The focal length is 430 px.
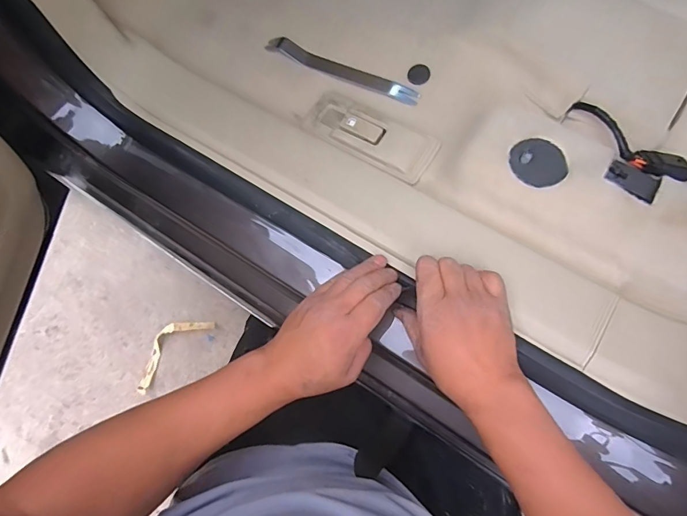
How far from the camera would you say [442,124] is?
21.34 inches

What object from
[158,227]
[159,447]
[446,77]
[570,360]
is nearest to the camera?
[159,447]

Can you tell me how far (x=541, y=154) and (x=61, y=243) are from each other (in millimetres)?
977

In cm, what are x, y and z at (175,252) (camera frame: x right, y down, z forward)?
(-24.9, -0.8, 63.2)

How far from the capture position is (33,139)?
0.642m

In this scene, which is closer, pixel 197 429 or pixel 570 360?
pixel 197 429

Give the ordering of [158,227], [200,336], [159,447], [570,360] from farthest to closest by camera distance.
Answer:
[200,336] > [158,227] > [570,360] > [159,447]

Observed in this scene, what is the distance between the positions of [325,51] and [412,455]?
1.797 ft

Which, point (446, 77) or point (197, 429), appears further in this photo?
point (446, 77)

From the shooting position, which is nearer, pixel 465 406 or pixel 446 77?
pixel 465 406

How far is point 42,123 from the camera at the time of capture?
0.632 m

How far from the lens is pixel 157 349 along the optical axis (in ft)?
2.880

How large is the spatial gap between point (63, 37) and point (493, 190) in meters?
0.519

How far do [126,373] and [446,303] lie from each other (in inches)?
29.20

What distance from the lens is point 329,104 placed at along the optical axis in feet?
1.884

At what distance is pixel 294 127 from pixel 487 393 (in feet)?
1.304

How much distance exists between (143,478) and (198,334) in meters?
0.544

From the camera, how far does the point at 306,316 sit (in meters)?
0.419

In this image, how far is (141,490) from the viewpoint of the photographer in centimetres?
35.5

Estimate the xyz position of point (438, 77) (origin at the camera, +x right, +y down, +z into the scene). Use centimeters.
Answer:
(12.5, -23.7, 55.9)

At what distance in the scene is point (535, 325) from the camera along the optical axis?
0.443 meters

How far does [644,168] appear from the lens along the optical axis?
0.482 metres

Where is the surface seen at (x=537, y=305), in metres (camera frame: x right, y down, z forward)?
(0.204, 0.050, 0.448)
